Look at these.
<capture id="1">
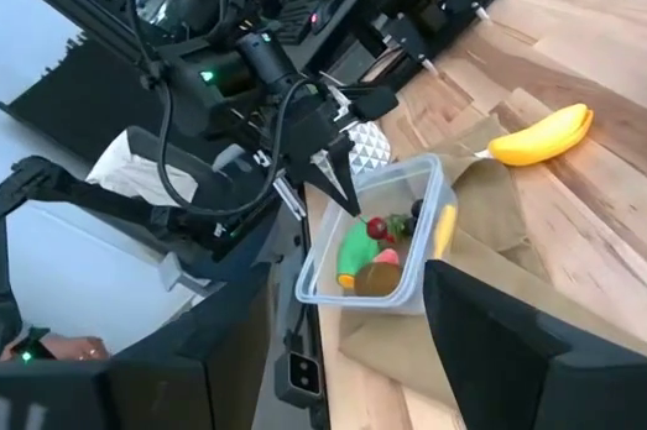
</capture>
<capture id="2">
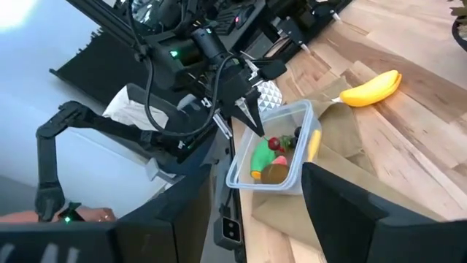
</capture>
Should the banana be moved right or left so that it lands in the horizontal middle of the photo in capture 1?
left
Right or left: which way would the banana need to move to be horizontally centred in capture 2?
left
